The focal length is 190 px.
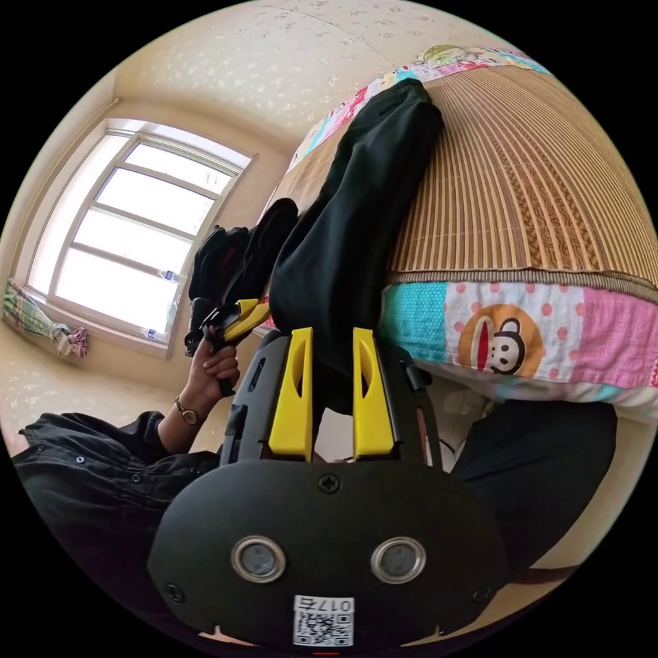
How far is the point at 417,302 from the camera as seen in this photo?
0.150m

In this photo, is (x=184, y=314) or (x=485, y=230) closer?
(x=485, y=230)

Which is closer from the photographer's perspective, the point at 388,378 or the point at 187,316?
the point at 388,378

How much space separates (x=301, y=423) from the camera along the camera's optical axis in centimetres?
6.7

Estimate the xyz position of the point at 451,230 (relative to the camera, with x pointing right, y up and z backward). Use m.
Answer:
(0.105, 0.092, -0.132)

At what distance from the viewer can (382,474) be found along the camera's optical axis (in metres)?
0.046

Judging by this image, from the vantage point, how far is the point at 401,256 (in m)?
0.166

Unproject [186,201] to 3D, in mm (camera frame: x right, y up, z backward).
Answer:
(-1069, 1017, -989)

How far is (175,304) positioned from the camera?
3.537 ft

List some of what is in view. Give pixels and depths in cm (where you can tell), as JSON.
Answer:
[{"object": "patchwork quilt", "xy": [500, 343], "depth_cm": 10.3}, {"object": "window", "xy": [130, 233]}, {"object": "pants", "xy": [356, 205]}]

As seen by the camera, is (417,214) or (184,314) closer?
(417,214)

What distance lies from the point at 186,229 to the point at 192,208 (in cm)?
18.3

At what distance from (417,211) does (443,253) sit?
0.223ft

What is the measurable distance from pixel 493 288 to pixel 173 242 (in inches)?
64.57

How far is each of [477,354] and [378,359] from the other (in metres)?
0.088

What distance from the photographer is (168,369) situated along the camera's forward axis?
110.2cm

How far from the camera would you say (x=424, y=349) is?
0.507 ft

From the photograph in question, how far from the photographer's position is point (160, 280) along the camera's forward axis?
997mm
